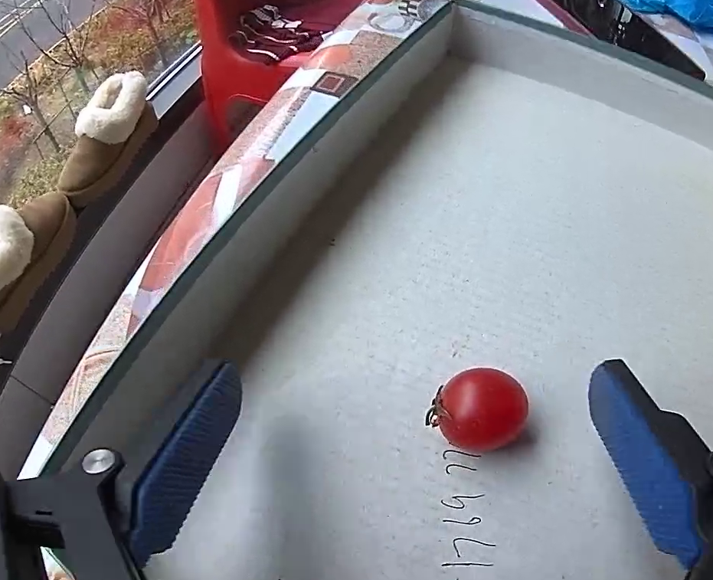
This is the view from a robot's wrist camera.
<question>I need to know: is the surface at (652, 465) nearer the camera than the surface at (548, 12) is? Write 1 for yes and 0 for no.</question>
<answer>1</answer>
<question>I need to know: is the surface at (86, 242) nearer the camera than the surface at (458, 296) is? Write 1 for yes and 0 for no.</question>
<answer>0</answer>
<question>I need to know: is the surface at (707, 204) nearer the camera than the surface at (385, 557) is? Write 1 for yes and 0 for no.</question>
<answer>0</answer>
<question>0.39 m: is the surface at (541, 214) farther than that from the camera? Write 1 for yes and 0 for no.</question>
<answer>0</answer>
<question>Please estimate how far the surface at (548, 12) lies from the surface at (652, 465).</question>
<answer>~0.331 m.</answer>
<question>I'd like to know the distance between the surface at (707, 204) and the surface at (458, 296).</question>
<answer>~0.138 m.</answer>
